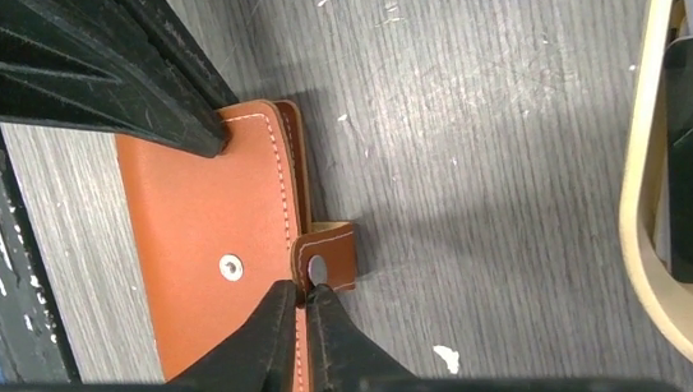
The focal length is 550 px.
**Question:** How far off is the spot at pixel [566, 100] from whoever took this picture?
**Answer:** The camera is separated from the spot at pixel [566, 100] by 14.6 cm.

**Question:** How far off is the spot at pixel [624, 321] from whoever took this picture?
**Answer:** The camera is separated from the spot at pixel [624, 321] by 15.1 cm.

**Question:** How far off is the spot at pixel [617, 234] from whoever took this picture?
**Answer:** The camera is separated from the spot at pixel [617, 234] by 14.8 cm.

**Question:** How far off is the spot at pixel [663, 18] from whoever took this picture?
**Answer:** The camera is separated from the spot at pixel [663, 18] by 9.8 cm.

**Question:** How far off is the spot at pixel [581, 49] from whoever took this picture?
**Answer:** The camera is separated from the spot at pixel [581, 49] by 14.2 cm.

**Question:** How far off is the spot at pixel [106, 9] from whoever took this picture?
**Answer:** The camera is separated from the spot at pixel [106, 9] by 12.7 cm.

